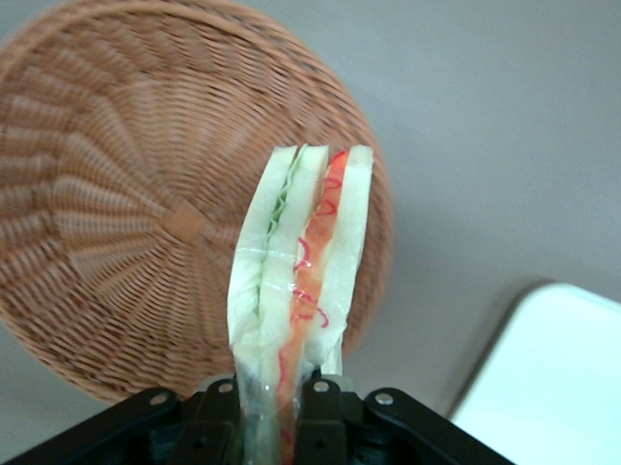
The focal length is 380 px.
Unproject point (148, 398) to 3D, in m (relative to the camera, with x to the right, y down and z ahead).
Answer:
(-0.047, 0.047, 0.108)

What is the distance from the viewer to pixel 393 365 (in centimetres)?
33.1

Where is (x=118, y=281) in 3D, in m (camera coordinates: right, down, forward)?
(-0.158, 0.036, 0.305)

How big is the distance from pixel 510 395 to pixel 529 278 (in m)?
0.111

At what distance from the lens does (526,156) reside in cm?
28.1

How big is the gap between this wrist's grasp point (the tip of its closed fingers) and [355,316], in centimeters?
10.2

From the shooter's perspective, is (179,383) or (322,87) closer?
(322,87)

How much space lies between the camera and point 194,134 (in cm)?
27.2

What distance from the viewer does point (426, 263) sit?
0.305 metres

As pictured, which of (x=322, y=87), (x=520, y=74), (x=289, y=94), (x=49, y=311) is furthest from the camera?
(x=49, y=311)

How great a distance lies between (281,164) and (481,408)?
0.300 m

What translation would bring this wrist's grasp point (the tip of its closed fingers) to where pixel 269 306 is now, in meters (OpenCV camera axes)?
(-0.003, -0.028, -0.033)

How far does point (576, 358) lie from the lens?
32.1 cm

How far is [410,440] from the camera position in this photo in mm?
93

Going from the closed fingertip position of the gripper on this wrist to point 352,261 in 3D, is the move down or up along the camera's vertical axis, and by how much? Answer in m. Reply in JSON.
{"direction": "up", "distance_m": 0.044}

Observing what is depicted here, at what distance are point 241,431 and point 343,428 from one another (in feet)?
0.109

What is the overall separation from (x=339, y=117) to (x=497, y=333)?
0.757 ft

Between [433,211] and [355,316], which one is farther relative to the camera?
[433,211]

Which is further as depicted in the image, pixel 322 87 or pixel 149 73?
pixel 149 73

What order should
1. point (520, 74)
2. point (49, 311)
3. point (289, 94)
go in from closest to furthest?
1. point (289, 94)
2. point (520, 74)
3. point (49, 311)

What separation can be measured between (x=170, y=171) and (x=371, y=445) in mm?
241

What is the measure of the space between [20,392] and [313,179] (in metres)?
0.372

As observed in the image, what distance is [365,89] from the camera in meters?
0.273

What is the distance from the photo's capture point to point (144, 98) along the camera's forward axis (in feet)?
0.879

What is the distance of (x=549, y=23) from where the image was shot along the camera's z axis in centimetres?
25.8

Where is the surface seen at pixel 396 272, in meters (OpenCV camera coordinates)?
(0.068, 0.029, 0.309)

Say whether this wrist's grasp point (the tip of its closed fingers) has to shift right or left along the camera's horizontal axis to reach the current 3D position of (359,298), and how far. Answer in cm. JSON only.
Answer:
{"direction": "right", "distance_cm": 4.3}
